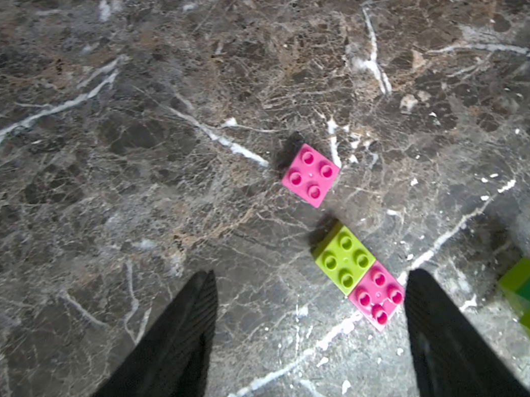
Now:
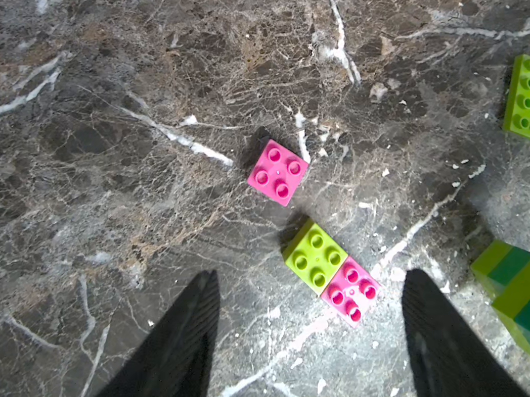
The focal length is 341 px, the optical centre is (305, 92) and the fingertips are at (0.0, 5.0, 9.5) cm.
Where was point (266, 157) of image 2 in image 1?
[300, 160]
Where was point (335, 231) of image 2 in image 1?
[363, 235]
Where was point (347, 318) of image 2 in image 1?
[373, 321]
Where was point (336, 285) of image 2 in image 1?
[363, 287]
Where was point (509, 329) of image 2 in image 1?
out of view
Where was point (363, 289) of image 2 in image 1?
[390, 293]
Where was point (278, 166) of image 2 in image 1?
[311, 169]
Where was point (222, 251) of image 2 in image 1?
[256, 247]
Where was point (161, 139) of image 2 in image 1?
[204, 138]
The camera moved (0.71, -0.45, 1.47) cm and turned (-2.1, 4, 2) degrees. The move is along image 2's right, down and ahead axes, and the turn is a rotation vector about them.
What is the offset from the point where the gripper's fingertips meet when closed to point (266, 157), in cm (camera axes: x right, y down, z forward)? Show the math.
Match in image 1: (300, 160)
Lens distortion: small
With the camera's turn undone = (300, 160) rotated by (2.1, -4, -2) degrees = (278, 148)
Shift in x = 278 - 266 = 12 px
Pixels from centre = 278 - 305 = -27 px
Depth = (focal length * move right - pixels from centre * move ahead) / shift = (341 * 0.71 - (-27) * 1.47) / 12 = (242.11 - (-39.69)) / 12 = 281.8 / 12 = 23.5 cm
Right of the camera ~ -2.7 cm
Down from the camera ~ 4.2 cm
From the fingertips = (right, down, depth) - fingertips = (-2.7, 4.2, 23.5) - (0.0, 5.0, 9.5) = (-2.7, -0.8, 14.0) cm
Between the fingers? no
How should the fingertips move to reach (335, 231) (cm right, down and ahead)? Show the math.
Match in image 1: (363, 235)
Lens distortion: small
With the camera's turn undone = (363, 235) rotated by (2.1, -4, -2) degrees = (343, 218)
Shift in y = 218 - 231 = -13 px
Pixels from centre = 218 - 92 = 126 px
Depth = (focal length * move down - pixels from centre * move ahead) / shift = (341 * (-0.45) - 126 * 1.47) / (-13) = (-153.45 - 185.22) / (-13) = -338.67 / (-13) = 26.1 cm
Right of the camera ~ 2.3 cm
Down from the camera ~ 9.9 cm
From the fingertips = (right, down, depth) - fingertips = (2.3, 9.9, 26.1) - (0.0, 5.0, 9.5) = (2.3, 4.9, 16.6) cm
Between the fingers? no
